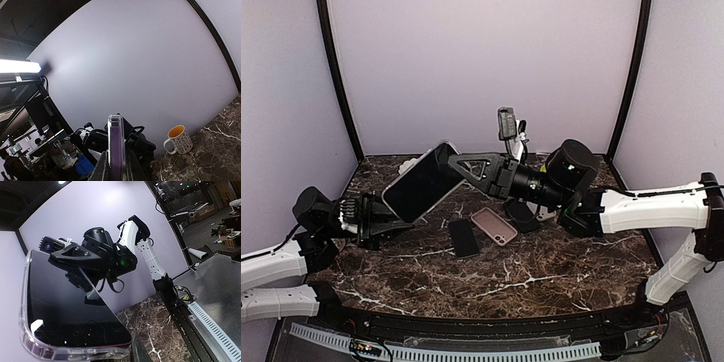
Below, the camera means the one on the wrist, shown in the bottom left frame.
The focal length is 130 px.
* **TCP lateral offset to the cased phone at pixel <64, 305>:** 3.6 centimetres left
